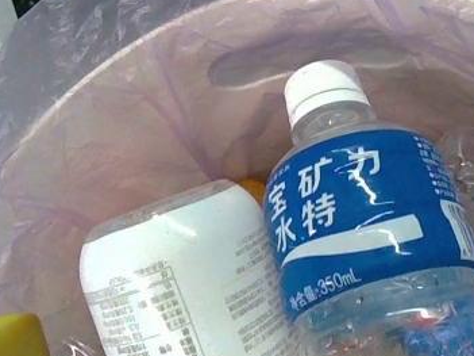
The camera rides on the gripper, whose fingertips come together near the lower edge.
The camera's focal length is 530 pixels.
Prompt: How close are the fingertips to the white plastic bottle located at (x=177, y=274), distance-wise?
Response: 0.08 m

Prompt: Compute the left/right, up/down and forward/back components of the move to the white cap located at (x=318, y=84), in the hand frame.
Response: 0.00 m right / 0.01 m up / 0.12 m forward

